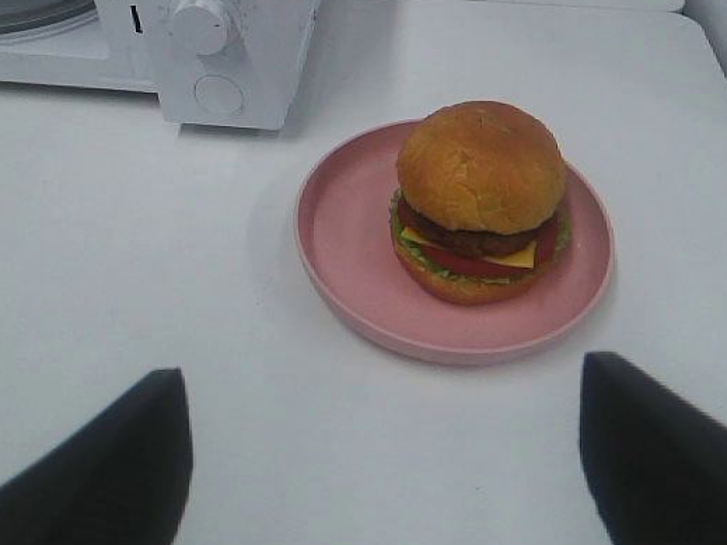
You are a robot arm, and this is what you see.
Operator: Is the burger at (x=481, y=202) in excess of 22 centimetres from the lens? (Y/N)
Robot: Y.
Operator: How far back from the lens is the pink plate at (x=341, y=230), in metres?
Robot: 0.480 metres.
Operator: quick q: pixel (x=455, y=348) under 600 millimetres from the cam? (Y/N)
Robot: Y.
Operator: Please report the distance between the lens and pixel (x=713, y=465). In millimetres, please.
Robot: 83 millimetres.
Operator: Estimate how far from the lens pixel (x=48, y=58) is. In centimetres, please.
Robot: 51.6 centimetres.
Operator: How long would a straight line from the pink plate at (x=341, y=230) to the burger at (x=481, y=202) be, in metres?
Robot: 0.121 metres.
